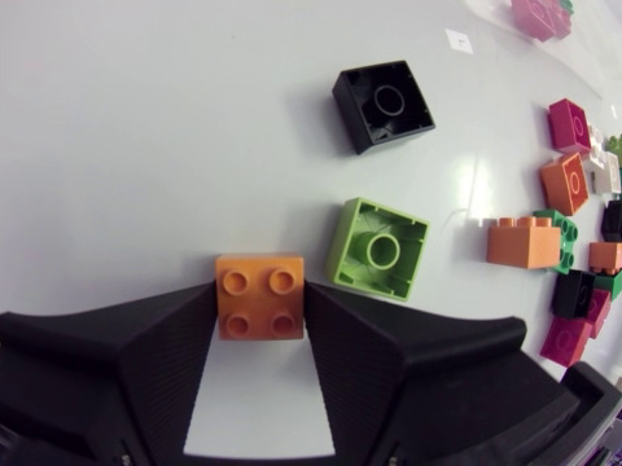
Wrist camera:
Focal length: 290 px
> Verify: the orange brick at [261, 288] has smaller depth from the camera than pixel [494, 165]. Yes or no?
Yes
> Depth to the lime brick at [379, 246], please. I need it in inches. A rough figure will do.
4
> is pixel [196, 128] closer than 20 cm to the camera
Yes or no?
Yes
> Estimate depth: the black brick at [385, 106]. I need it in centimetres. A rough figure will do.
11
